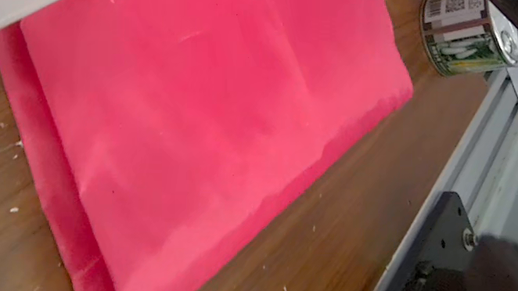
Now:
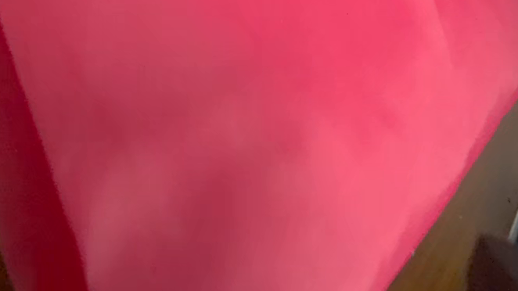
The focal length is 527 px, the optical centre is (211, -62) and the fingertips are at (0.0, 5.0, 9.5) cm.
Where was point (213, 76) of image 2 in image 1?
[145, 98]
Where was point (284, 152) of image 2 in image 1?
[187, 140]
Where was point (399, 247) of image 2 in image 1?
[264, 205]
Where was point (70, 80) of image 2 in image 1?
[71, 99]
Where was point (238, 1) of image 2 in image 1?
[157, 54]
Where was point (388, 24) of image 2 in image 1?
[259, 67]
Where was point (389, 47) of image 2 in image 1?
[260, 81]
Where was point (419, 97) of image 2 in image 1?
[283, 111]
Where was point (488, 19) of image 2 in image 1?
[340, 62]
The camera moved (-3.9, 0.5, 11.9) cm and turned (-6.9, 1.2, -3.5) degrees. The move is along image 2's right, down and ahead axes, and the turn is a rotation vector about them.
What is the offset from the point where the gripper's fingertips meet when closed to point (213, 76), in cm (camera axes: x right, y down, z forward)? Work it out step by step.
In image 1: (145, 98)
Lens distortion: small
Without the rotation = (145, 98) rotated by (6.9, -1.2, 3.5) degrees = (128, 27)
Parallax in x = 128 - 213 = -85 px
Pixels from centre = 128 - 211 = -83 px
Depth = (focal length * move right - pixels from centre * move ahead) / parallax = (527 * (-3.9) - (-83) * 11.9) / (-85) = (-2055.3 - (-987.7)) / (-85) = -1067.6 / (-85) = 12.6 cm
Right of the camera ≈ 0.0 cm
Down from the camera ≈ 3.1 cm
From the fingertips = (right, down, depth) - fingertips = (0.0, 3.1, 12.6) - (0.0, 5.0, 9.5) = (0.0, -1.9, 3.1) cm
If I closed now, would that point be between the fingertips? no
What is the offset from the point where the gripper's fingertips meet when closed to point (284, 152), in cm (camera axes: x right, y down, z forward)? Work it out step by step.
In image 1: (187, 140)
Lens distortion: small
Without the rotation = (187, 140) rotated by (6.9, -1.2, 3.5) degrees = (167, 68)
Parallax in x = 167 - 284 = -117 px
Pixels from centre = 167 - 211 = -44 px
Depth = (focal length * move right - pixels from centre * move ahead) / parallax = (527 * (-3.9) - (-44) * 11.9) / (-117) = (-2055.3 - (-523.6)) / (-117) = -1531.7 / (-117) = 13.1 cm
Right of the camera ≈ 1.8 cm
Down from the camera ≈ 5.0 cm
From the fingertips = (right, down, depth) - fingertips = (1.8, 5.0, 13.1) - (0.0, 5.0, 9.5) = (1.8, 0.0, 3.6) cm
If I closed now, would that point be between the fingertips? no
